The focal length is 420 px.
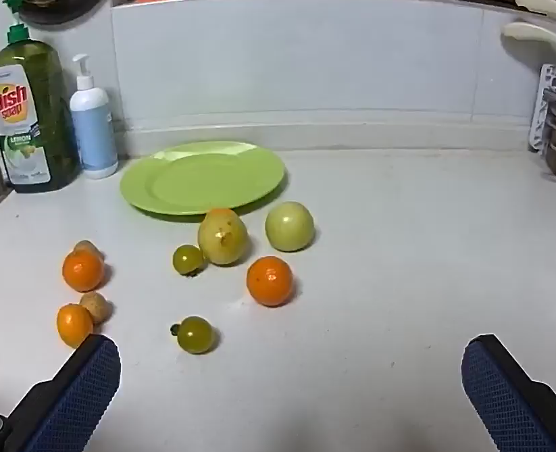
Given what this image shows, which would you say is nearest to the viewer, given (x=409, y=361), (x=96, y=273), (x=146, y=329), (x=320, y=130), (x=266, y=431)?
(x=266, y=431)

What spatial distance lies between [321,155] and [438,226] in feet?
0.81

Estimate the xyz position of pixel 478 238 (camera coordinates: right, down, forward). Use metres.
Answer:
(0.227, 0.016, 0.435)

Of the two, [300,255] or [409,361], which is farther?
[300,255]

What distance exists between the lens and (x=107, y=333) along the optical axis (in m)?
0.33

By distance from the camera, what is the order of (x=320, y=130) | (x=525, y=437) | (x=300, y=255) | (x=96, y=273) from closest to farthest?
(x=525, y=437) < (x=96, y=273) < (x=300, y=255) < (x=320, y=130)

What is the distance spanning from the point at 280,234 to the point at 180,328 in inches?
5.83

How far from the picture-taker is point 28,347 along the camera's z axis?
306 millimetres

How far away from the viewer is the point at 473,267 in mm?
392

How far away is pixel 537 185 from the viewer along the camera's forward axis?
55.2cm

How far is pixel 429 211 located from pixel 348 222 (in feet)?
0.35

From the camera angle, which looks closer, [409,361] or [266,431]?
[266,431]

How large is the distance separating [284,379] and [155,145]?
48.1cm

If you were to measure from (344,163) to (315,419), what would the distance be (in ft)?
1.39

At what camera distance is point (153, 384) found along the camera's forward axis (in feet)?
0.93

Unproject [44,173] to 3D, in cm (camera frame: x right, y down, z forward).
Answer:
(-34.5, -7.4, 54.4)

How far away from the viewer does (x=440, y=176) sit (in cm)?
57.7

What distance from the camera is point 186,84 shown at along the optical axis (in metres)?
0.61

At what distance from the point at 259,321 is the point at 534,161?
581 mm

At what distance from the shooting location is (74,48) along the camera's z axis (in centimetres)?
56.8

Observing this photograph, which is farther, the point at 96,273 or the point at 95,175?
the point at 95,175

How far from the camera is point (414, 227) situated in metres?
0.46

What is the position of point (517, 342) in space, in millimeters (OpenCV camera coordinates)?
(200, 100, 300)
